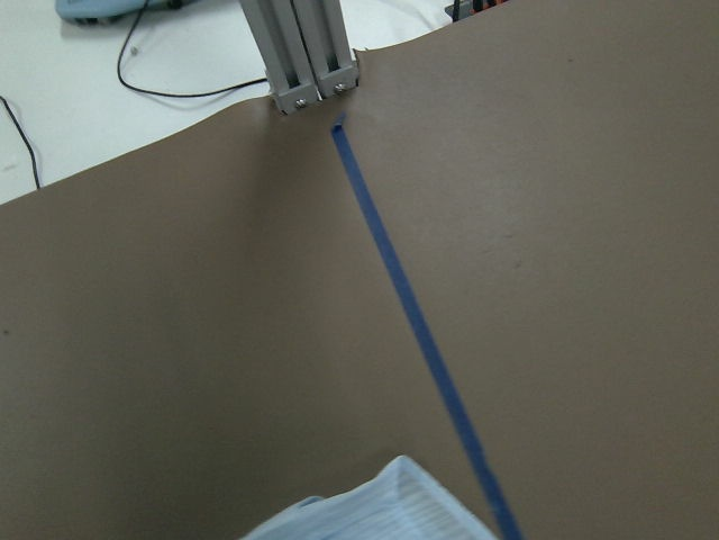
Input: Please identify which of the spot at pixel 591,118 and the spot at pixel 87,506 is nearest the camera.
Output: spot at pixel 87,506
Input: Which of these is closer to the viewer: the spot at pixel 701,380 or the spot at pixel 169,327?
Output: spot at pixel 701,380
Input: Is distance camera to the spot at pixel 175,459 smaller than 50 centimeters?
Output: Yep
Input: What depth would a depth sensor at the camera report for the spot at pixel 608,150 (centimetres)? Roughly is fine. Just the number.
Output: 36
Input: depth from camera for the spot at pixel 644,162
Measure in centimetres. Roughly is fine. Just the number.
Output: 35
